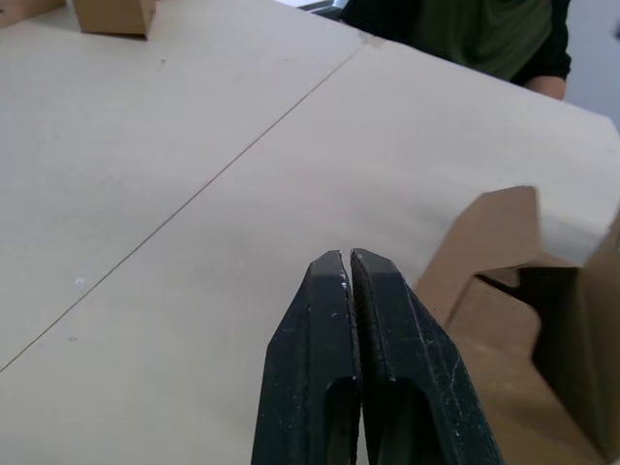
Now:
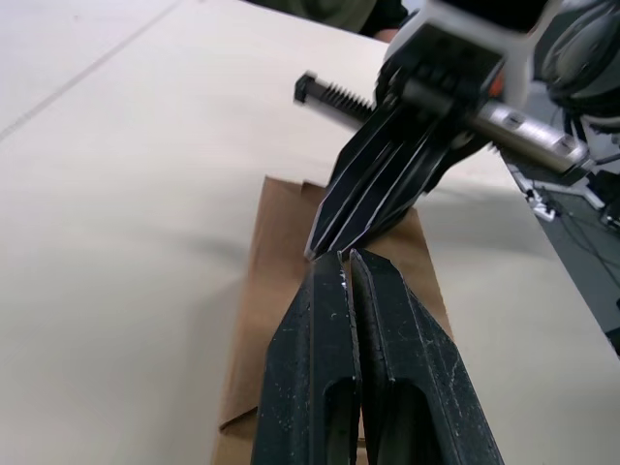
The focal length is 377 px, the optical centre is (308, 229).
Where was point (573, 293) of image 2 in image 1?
out of view
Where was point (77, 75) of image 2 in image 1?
[283, 103]
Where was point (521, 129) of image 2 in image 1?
out of view
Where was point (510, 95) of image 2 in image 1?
out of view
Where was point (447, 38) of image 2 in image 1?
out of view
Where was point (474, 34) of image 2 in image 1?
out of view
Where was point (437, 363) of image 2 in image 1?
on the gripper
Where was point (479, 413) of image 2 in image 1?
on the gripper
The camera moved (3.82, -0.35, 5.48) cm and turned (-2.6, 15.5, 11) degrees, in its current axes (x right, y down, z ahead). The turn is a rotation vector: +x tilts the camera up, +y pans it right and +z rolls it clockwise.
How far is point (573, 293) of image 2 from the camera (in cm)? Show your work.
Same point in image 1: out of view, so can't triangulate
Depth by eye ~ 26.1 cm
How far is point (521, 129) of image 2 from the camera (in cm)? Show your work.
Same point in image 1: out of view, so can't triangulate
Depth by eye ~ 13.2 cm
